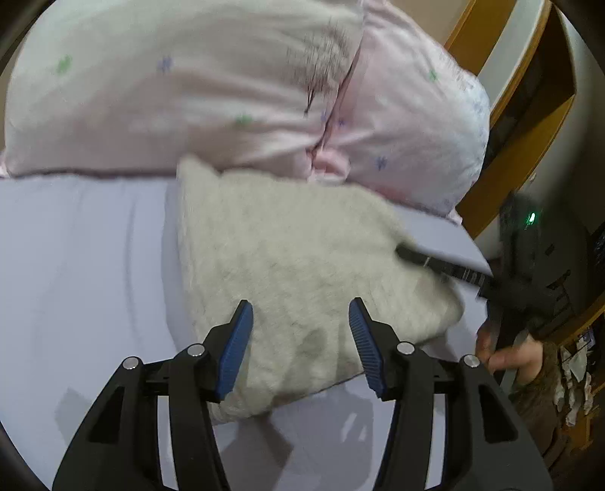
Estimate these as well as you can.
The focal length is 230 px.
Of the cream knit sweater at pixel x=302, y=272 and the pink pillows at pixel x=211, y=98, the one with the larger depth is the pink pillows.
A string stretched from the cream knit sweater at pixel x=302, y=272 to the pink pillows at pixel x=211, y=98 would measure 19.8cm.
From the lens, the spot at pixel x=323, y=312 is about 14.8cm away.
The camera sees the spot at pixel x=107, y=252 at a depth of 14.5cm.
